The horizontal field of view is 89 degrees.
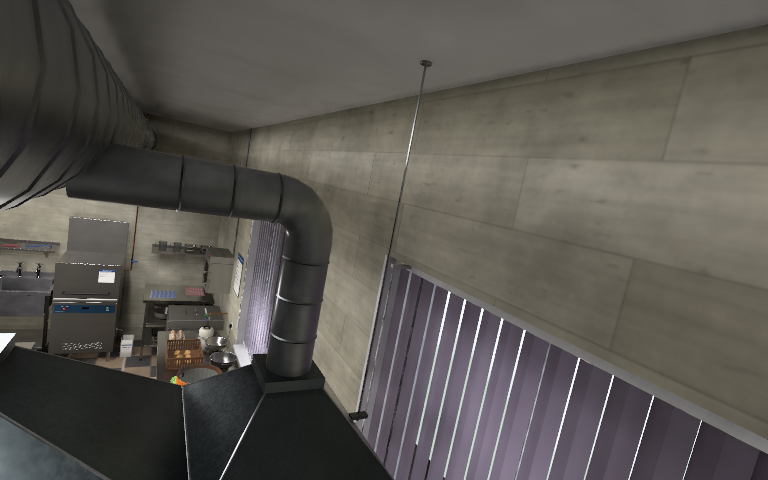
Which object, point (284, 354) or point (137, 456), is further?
point (284, 354)

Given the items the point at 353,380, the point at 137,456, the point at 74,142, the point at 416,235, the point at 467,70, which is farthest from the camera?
the point at 353,380

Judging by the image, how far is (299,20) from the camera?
3.357 ft

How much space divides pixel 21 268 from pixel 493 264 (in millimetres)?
6132

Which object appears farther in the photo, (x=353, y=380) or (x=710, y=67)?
(x=353, y=380)

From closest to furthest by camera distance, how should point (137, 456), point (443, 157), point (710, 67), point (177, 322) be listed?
1. point (710, 67)
2. point (137, 456)
3. point (443, 157)
4. point (177, 322)

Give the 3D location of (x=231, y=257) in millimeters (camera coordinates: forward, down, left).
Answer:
(4642, 206, 1792)

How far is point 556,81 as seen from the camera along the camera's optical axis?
1.004 m

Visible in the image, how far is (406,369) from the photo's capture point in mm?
1555

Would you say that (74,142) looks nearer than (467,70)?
Yes

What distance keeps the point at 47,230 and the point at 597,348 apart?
6297 mm

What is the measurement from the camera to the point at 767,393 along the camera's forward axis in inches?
24.10

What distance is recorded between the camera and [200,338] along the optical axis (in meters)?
4.303

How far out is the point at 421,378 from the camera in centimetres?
145.4

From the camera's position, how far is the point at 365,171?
1.893m

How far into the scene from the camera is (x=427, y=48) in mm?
1049

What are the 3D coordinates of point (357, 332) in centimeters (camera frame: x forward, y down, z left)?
(180.3, 42.2, 12.1)

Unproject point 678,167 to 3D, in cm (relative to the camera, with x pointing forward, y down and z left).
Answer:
(74.8, -13.7, -55.8)

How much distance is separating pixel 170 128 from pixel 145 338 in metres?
2.890

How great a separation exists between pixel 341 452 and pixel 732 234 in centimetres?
97.0

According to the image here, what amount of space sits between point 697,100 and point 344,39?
2.748 feet

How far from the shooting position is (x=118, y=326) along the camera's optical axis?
5598 mm

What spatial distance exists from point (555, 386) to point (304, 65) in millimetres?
1316
